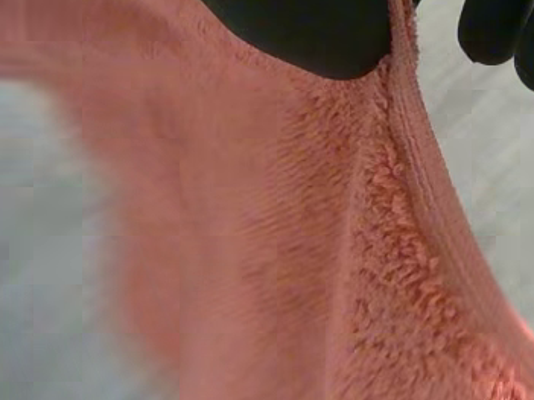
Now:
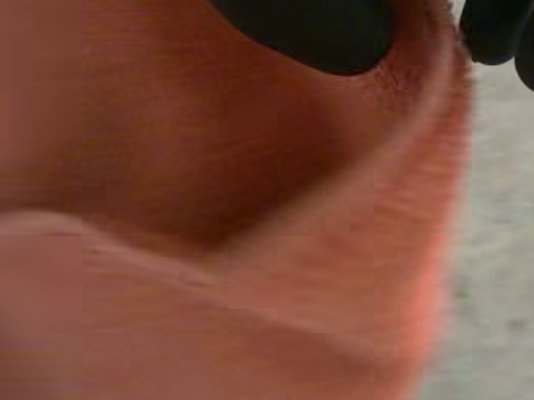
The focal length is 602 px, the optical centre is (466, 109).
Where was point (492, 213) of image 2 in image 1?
out of view
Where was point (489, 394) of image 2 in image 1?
out of view
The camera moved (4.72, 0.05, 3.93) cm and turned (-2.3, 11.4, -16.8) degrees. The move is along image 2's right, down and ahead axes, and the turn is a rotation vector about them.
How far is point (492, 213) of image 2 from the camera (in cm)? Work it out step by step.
Match in image 1: out of view, so can't triangulate
Depth by eye ≈ 60.8 cm
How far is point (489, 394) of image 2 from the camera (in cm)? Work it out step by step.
Match in image 1: out of view, so can't triangulate
Depth by eye ≈ 55.4 cm
